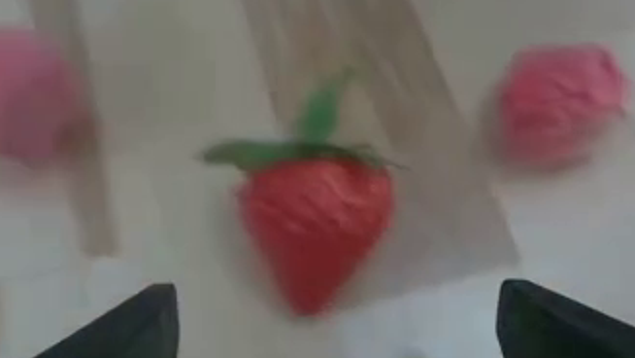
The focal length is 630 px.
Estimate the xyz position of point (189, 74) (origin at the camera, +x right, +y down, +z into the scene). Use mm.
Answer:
(-34, -27, 165)

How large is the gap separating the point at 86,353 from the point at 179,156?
0.277ft

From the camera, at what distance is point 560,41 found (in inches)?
7.00

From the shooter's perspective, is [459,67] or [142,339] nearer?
[142,339]

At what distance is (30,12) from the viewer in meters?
0.170

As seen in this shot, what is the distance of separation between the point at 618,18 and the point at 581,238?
6.9 centimetres

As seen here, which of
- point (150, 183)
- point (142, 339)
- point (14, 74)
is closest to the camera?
point (142, 339)

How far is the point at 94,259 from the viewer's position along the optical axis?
143mm

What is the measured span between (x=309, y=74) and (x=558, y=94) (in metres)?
0.061

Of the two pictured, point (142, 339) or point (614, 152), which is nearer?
point (142, 339)

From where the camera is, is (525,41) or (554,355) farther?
(525,41)

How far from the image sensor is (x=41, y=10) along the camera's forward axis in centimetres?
17.0

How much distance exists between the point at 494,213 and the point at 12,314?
114 millimetres

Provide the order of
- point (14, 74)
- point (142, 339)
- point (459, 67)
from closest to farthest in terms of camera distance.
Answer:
point (142, 339) < point (14, 74) < point (459, 67)

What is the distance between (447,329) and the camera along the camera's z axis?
5.60 inches

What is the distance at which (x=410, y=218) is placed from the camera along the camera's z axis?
6.02 inches

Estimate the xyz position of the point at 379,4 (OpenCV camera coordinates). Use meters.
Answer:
(0.017, -0.048, 0.179)

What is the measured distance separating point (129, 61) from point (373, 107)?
0.215 feet

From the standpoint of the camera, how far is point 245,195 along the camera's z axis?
131mm

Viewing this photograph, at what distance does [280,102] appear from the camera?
0.163 m

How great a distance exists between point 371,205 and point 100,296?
6.5cm

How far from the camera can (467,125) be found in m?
0.165

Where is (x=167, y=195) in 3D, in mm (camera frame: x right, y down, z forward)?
(-36, 4, 151)
